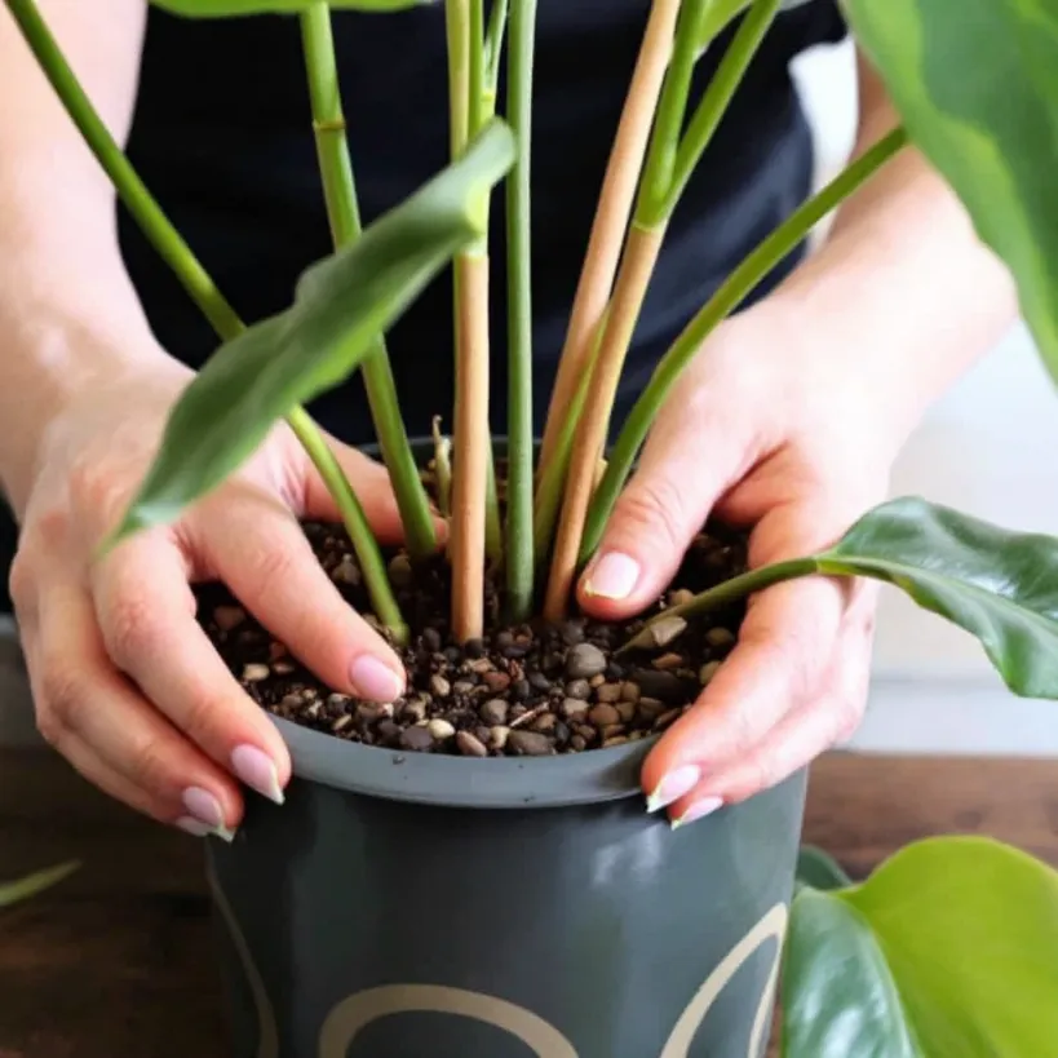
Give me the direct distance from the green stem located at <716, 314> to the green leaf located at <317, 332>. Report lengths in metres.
0.280
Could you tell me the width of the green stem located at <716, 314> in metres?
0.008
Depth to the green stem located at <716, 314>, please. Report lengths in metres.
0.732
